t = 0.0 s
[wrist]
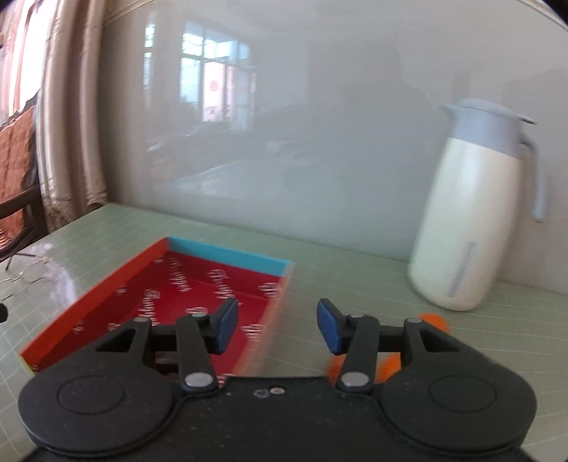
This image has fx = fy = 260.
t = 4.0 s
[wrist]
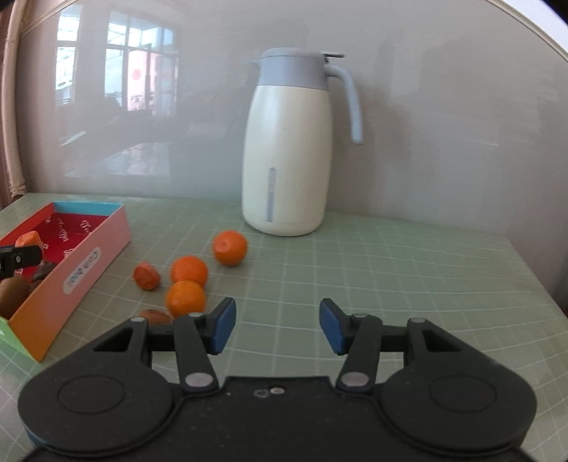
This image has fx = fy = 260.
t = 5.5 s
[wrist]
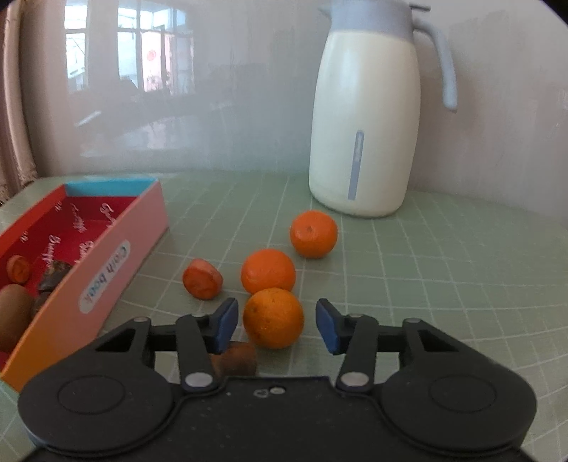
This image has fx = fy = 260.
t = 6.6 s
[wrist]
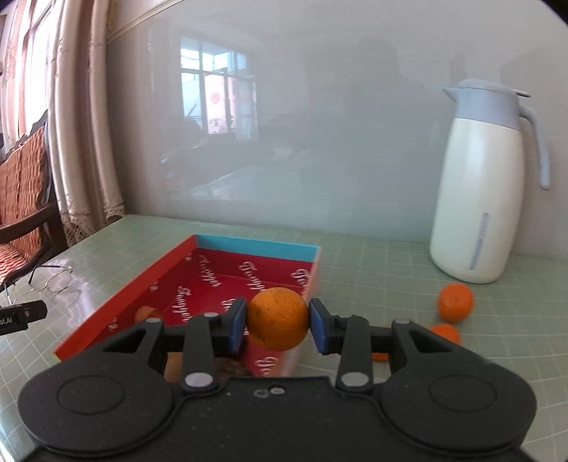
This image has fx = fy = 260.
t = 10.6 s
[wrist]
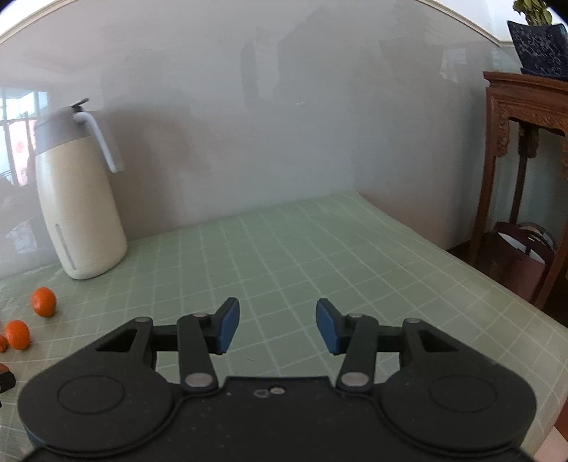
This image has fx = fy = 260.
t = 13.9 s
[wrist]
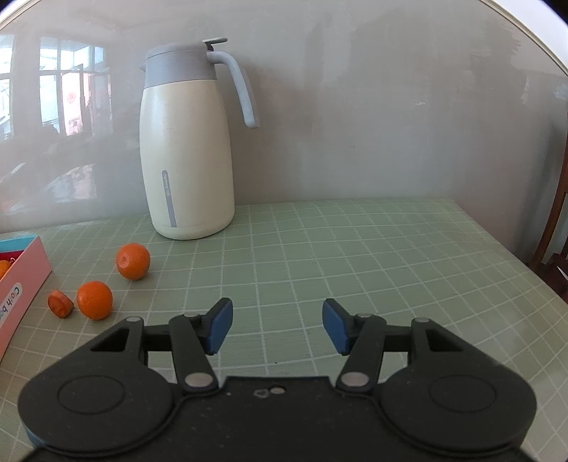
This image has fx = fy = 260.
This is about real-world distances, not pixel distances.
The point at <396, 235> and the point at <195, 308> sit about 29 centimetres from each other.
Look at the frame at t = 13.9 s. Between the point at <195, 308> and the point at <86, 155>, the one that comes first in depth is the point at <195, 308>.
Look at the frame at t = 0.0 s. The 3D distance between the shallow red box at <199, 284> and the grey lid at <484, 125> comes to 39 centimetres.
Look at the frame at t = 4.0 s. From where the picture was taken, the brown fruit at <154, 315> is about 20 centimetres away.
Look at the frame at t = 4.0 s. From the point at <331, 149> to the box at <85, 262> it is 35 centimetres.
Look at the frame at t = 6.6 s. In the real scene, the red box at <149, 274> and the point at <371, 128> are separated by 38 centimetres, point to point.
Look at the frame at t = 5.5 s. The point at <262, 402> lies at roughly 5 centimetres from the camera.
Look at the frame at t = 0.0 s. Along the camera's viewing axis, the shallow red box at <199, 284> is 32 centimetres out.
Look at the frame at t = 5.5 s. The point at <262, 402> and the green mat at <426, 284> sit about 21 centimetres from each other.
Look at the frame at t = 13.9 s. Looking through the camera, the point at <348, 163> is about 45 centimetres away.
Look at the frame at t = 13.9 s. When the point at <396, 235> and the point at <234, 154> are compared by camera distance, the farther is the point at <234, 154>.
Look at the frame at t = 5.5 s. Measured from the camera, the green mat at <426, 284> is 21 centimetres away.
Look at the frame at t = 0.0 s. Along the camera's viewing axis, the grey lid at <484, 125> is 21 centimetres out.
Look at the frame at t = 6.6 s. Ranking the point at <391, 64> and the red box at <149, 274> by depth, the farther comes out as the point at <391, 64>.
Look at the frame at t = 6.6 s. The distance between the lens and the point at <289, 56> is 38 centimetres.
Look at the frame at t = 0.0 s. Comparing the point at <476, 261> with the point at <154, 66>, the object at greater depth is the point at <154, 66>.
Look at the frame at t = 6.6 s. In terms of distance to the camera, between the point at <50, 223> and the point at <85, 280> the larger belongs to the point at <50, 223>.
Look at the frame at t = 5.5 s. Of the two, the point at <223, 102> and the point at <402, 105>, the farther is the point at <223, 102>.
